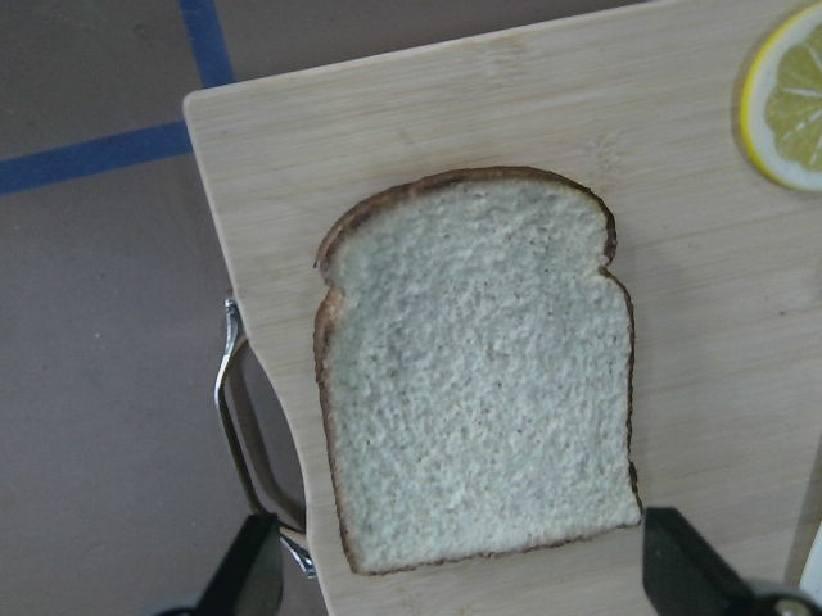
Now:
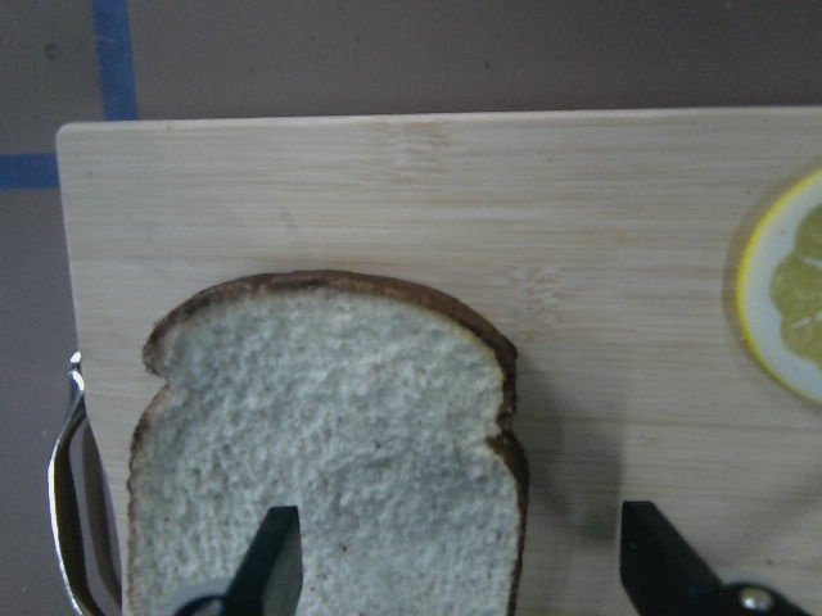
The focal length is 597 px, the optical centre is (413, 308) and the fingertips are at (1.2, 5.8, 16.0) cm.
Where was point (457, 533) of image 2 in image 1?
[583, 346]
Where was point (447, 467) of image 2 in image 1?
[572, 298]
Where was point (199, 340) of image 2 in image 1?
[364, 249]
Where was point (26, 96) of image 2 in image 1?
[122, 77]
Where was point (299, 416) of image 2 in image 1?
[453, 290]
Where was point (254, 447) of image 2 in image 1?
[420, 324]
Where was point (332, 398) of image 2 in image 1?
[477, 269]
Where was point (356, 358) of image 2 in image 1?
[491, 233]
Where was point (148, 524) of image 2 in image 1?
[341, 411]
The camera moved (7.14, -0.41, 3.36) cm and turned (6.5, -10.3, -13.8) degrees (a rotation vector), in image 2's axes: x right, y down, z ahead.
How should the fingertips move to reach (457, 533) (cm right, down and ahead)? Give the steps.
Same point in image 1: (583, 346)
Lens distortion: small
Without the rotation = (583, 346) rotated by (-6.5, 10.3, 13.8) degrees = (686, 476)
Parallax in x = 686 - 457 = 229 px
Pixels from centre = 686 - 413 = 273 px
Depth = (focal length * move right - pixels from centre * move ahead) / parallax = (597 * 7.14 - 273 * 3.36) / 229 = (4262.58 - 917.28) / 229 = 3345.3 / 229 = 14.6 cm
Right of the camera = (x - centre x) * depth / focal length = (457 - 413) * 14.6 / 597 = 1.1 cm
Down from the camera = (y - centre y) * depth / focal length = (533 - 308) * 14.6 / 597 = 5.5 cm
From the fingertips = (right, down, depth) - fingertips = (1.1, 5.5, 14.6) - (1.2, 5.8, 16.0) = (-0.1, -0.3, -1.4) cm
Would closing now pinch that exact spot? yes
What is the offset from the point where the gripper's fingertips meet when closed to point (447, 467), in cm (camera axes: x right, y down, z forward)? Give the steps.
Same point in image 1: (572, 298)
Lens distortion: small
Without the rotation = (572, 298) rotated by (-6.5, 10.3, 13.8) degrees = (684, 422)
Parallax in x = 684 - 447 = 237 px
Pixels from centre = 684 - 413 = 271 px
Depth = (focal length * move right - pixels from centre * move ahead) / parallax = (597 * 7.14 - 271 * 3.36) / 237 = (4262.58 - 910.56) / 237 = 3352.02 / 237 = 14.1 cm
Right of the camera = (x - centre x) * depth / focal length = (447 - 413) * 14.1 / 597 = 0.8 cm
Down from the camera = (y - centre y) * depth / focal length = (467 - 308) * 14.1 / 597 = 3.8 cm
From the fingertips = (right, down, depth) - fingertips = (0.8, 3.8, 14.1) - (1.2, 5.8, 16.0) = (-0.4, -2.0, -1.9) cm
Would closing now pinch that exact spot? no
